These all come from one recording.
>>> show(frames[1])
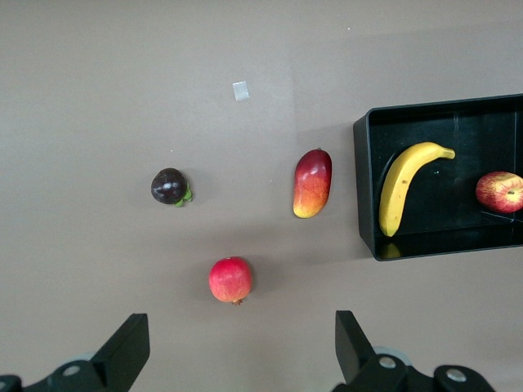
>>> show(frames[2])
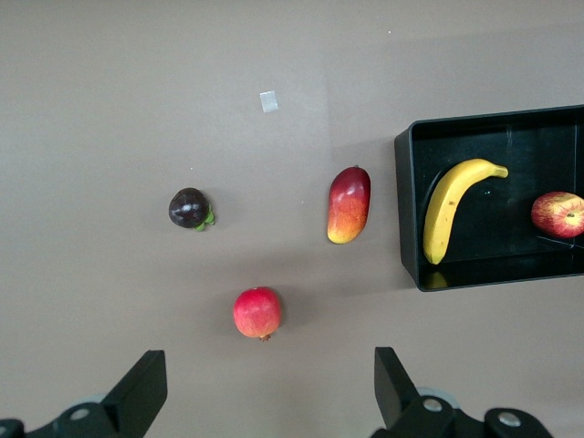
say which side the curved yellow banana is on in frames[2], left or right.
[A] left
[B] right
B

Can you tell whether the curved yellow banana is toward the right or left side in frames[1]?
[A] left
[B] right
B

